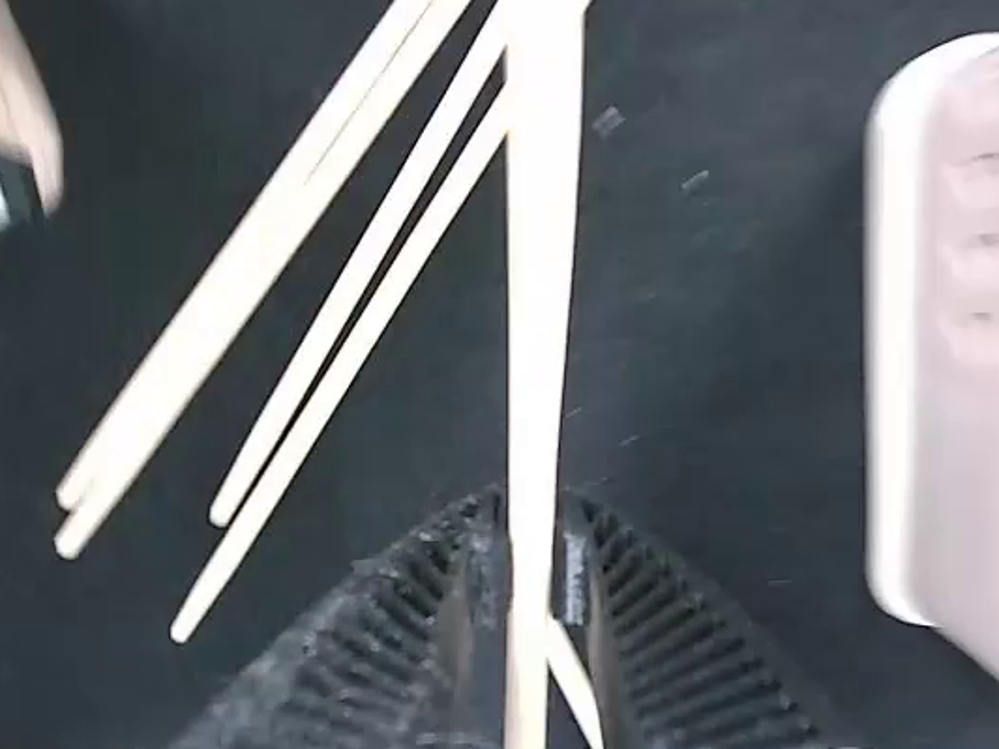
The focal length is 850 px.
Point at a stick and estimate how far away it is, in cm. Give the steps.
Position in the image: (469, 165)
Edges: (176, 638), (505, 108)
Span in pixels = √((505 − 176)² + (638 − 108)²) = 624 px
Real span ≈ 14.3 cm
Depth = focal length × real span / span in pixels = 850 × 14.3 / 624 = 19.5 cm
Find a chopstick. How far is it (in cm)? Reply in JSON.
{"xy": [220, 306], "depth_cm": 18.5}
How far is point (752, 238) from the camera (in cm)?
19.9
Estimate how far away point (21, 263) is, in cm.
17.8
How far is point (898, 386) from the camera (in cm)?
21.0
